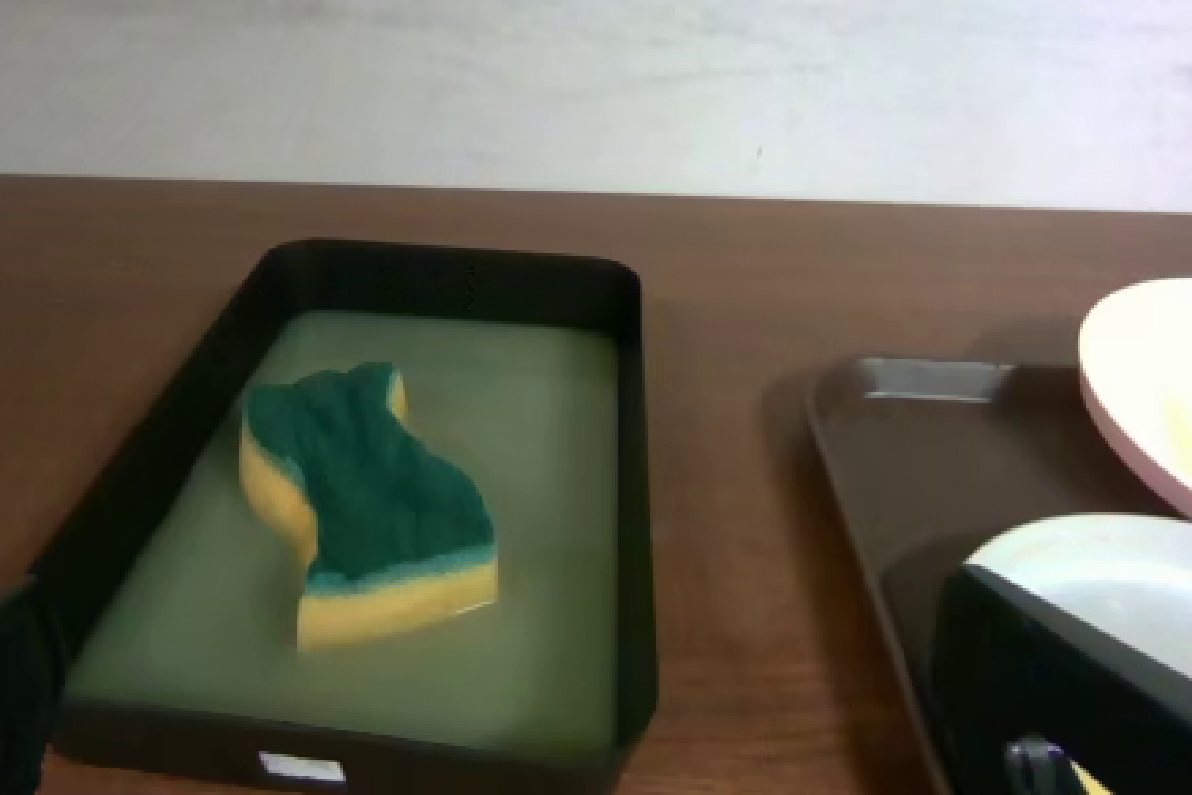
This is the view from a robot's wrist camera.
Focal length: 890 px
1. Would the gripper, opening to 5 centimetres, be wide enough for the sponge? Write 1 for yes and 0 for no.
0
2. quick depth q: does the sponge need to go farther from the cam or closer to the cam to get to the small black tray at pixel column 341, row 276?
farther
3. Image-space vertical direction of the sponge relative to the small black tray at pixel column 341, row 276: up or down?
down
